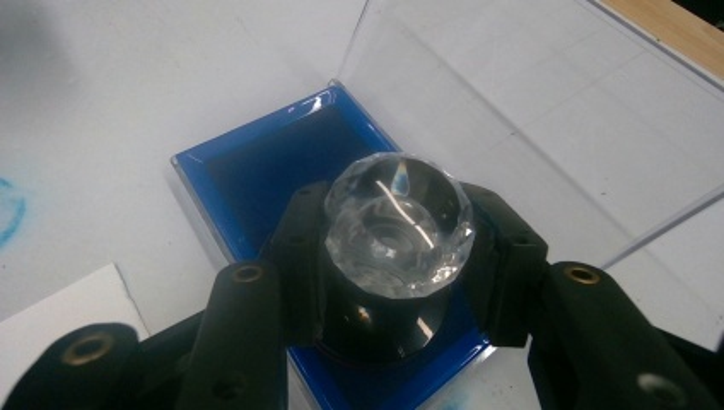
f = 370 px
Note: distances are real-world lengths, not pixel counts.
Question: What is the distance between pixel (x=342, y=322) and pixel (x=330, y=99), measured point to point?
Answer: 115 millimetres.

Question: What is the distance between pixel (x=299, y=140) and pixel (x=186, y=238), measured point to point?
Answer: 64 millimetres.

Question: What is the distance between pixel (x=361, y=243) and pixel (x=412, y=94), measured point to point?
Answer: 140 millimetres.

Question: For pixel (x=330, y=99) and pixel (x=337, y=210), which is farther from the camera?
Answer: Pixel (x=330, y=99).

